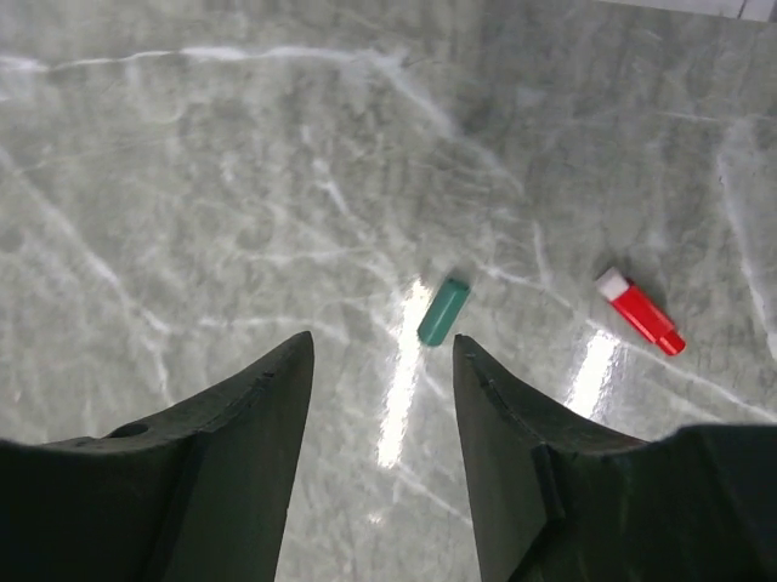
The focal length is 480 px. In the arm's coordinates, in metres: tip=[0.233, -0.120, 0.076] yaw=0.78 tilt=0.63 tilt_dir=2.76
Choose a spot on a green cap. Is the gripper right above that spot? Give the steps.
Green cap: at (443, 311)
Going straight down, the gripper lands at: (431, 283)
Gap right in the picture ≈ 0.007 m
Gap up in the picture ≈ -0.010 m
Picture right, in the arm's axes = (cos(yaw), sin(yaw)) = (cos(0.78), sin(0.78)) = (0.711, 0.703)
Picture up, in the arm's axes = (-sin(yaw), cos(yaw)) = (-0.703, 0.711)
Move = gap right × picture right + gap up × picture up = 0.007 × (0.711, 0.703) + (-0.010) × (-0.703, 0.711) = (0.012, -0.002) m
Target = tip + move = (0.233, -0.120) + (0.012, -0.002) = (0.245, -0.122) m
Length of the move = √(0.012² + (-0.002)²) = 0.012 m
Lined up (within 0.02 m)? 0.012 < 0.02, so yes
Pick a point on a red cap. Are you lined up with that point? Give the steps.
Red cap: at (640, 311)
Going straight down, the gripper lands at: (431, 283)
Gap right in the picture ≈ 0.084 m
Gap up in the picture ≈ 0.000 m
Picture right, in the arm's axes = (cos(yaw), sin(yaw)) = (cos(0.78), sin(0.78)) = (0.711, 0.703)
Picture up, in the arm's axes = (-sin(yaw), cos(yaw)) = (-0.703, 0.711)
Move = gap right × picture right + gap up × picture up = 0.084 × (0.711, 0.703) + 0.000 × (-0.703, 0.711) = (0.060, 0.059) m
Target = tip + move = (0.233, -0.120) + (0.060, 0.059) = (0.293, -0.061) m
Length of the move = √(0.060² + 0.059²) = 0.084 m
Lined up (within 0.02 m)? 0.084 ≥ 0.02, so no
